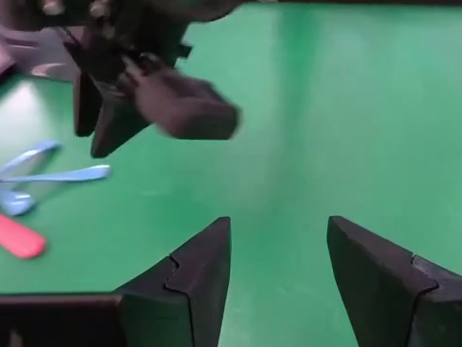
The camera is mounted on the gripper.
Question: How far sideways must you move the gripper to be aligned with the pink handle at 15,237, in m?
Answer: My estimate is 0.21 m to the left.

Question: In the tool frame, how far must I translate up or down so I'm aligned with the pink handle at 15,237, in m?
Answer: Move 0.08 m down.

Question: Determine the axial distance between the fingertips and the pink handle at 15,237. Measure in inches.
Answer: About 5 in, forward only.

